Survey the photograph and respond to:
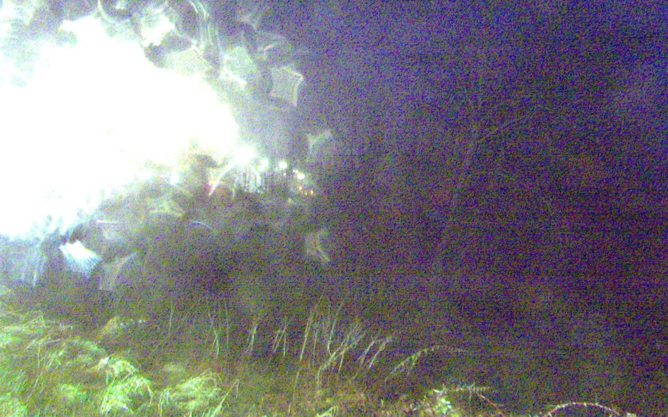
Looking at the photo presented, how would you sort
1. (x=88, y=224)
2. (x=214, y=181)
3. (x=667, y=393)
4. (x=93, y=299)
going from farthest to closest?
(x=214, y=181) → (x=88, y=224) → (x=667, y=393) → (x=93, y=299)

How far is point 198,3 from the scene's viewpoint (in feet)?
5.98

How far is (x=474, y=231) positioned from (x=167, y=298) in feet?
43.7

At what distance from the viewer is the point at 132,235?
96.7ft

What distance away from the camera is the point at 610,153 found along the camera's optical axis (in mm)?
20877

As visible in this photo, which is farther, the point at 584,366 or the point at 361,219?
the point at 361,219

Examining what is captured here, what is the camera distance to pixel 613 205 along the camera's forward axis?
34592 millimetres

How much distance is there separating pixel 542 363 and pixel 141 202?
19.4 meters

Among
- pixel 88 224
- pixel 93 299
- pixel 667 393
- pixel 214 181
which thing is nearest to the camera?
pixel 93 299

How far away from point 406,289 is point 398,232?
8.66ft

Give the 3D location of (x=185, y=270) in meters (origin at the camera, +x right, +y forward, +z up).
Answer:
(-7.91, 31.98, -3.13)

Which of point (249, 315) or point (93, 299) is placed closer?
point (93, 299)

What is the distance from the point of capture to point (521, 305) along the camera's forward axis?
86.3 feet

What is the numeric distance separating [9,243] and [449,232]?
16.9 metres

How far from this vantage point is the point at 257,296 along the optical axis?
2800 cm

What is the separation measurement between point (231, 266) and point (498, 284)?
14.0 meters

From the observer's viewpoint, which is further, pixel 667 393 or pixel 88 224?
pixel 88 224

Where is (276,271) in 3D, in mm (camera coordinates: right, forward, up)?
(-3065, 31976, -3177)

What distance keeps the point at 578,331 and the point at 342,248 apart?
12.6 meters

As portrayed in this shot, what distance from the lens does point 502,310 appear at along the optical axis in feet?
84.3

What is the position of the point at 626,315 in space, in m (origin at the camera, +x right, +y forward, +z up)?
(19.43, 42.41, -6.89)

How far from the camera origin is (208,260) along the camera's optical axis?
31.0m

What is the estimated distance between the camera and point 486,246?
31.7 m
